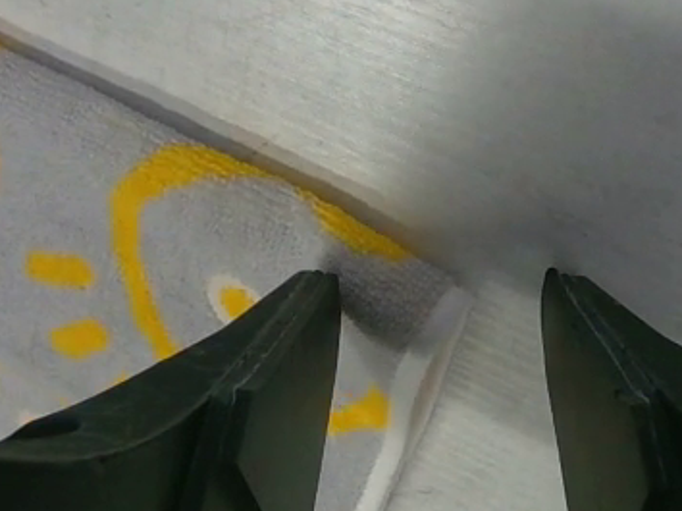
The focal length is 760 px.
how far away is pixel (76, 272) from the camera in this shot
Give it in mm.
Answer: 214
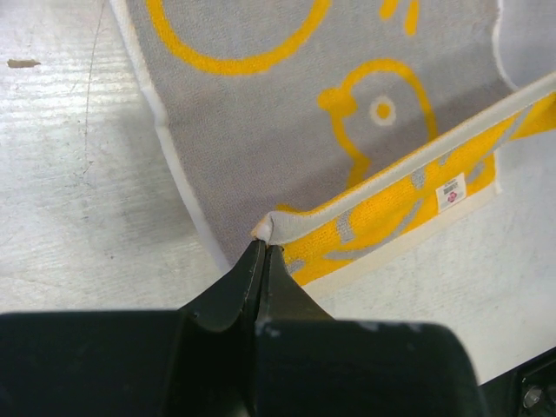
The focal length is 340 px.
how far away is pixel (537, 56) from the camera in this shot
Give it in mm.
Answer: 273
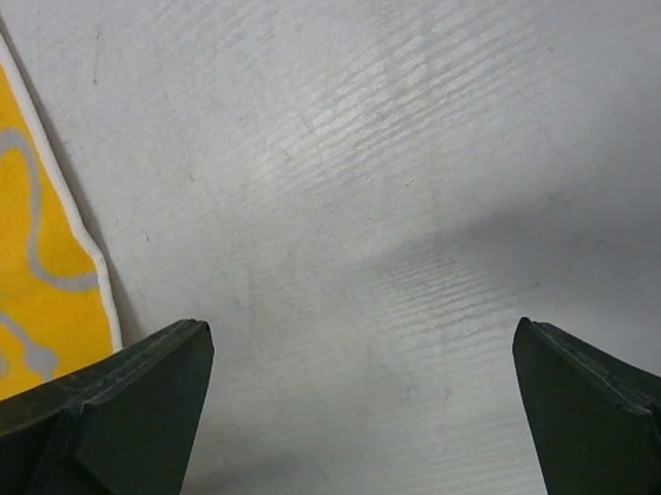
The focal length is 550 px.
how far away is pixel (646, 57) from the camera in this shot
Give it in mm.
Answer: 152
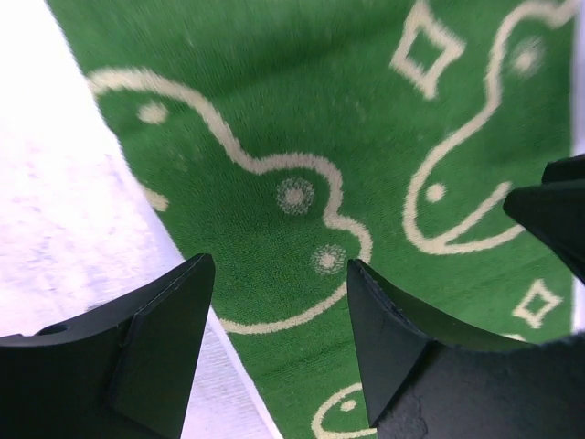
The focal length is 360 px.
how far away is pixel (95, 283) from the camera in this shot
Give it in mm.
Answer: 193
